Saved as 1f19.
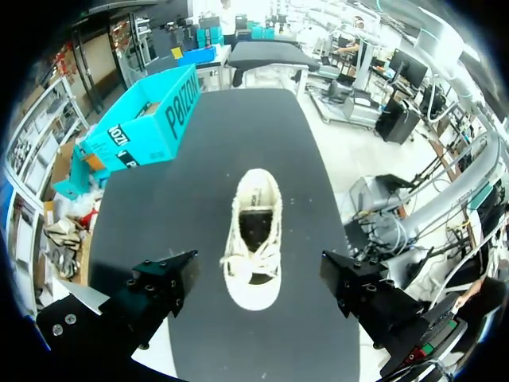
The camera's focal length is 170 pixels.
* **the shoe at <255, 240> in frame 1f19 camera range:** 25.4 centimetres
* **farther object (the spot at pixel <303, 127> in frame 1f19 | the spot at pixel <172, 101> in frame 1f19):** The spot at pixel <303, 127> in frame 1f19
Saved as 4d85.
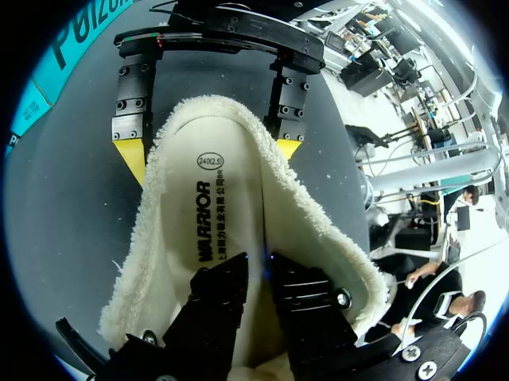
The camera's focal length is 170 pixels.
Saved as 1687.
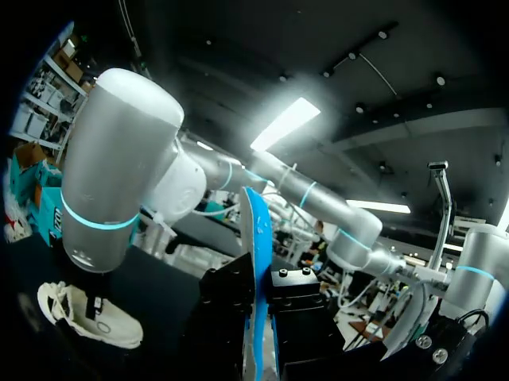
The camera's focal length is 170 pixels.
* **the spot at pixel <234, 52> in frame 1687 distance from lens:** 151.2 centimetres
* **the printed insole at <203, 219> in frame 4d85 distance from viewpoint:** 10.0 centimetres
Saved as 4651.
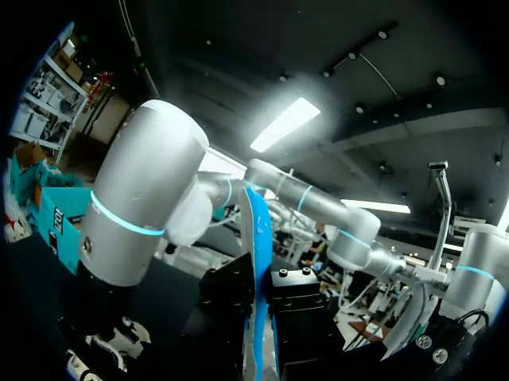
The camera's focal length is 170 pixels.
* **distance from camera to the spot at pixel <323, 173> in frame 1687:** 351.4 centimetres
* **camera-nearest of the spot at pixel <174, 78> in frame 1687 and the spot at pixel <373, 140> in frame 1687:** The spot at pixel <373, 140> in frame 1687
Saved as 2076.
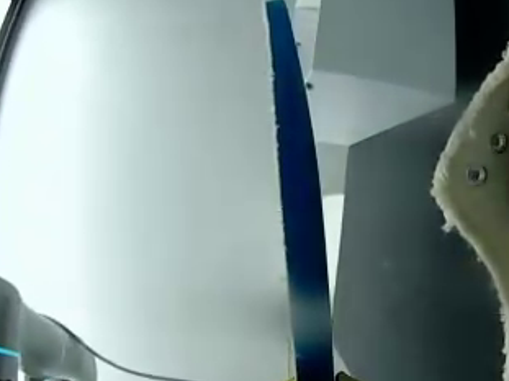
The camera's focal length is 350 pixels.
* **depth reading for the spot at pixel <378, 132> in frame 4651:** 153.8 centimetres
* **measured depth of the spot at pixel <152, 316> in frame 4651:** 32.9 centimetres
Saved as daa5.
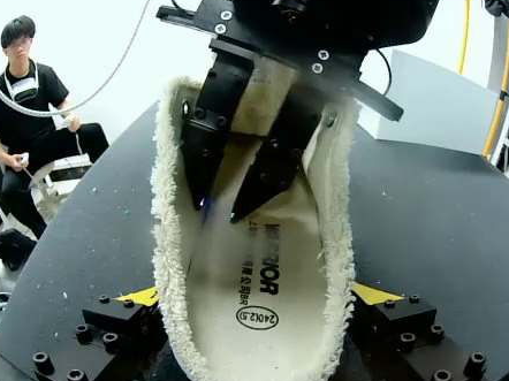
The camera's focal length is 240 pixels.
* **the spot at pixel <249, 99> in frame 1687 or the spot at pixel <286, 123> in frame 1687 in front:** The spot at pixel <286, 123> in frame 1687
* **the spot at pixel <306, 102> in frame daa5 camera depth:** 11.2 centimetres
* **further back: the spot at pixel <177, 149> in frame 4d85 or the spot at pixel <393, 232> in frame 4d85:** The spot at pixel <393, 232> in frame 4d85
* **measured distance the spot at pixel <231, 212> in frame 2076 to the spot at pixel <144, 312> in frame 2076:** 64.1 centimetres
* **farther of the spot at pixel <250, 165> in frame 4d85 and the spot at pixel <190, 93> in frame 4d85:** The spot at pixel <190, 93> in frame 4d85
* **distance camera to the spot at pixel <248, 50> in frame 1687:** 144.3 centimetres
